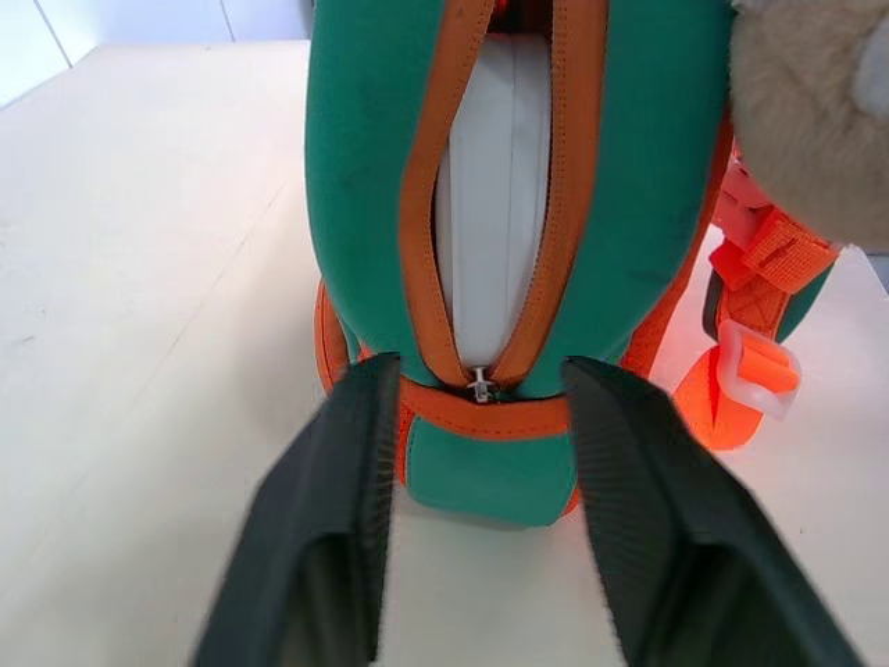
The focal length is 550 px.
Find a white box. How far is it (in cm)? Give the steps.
Location: (489, 209)
Endpoints: (437, 197), (544, 206)
Size in the image = sqrt((544 - 437)^2 + (206 - 197)^2) = 107 px
Real size ≈ 2.1 cm
Depth = focal length * real size / size in the image = 550 * 2.1 / 107 = 10.8 cm
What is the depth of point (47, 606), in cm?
20.3
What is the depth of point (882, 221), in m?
0.095
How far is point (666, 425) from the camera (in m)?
0.072
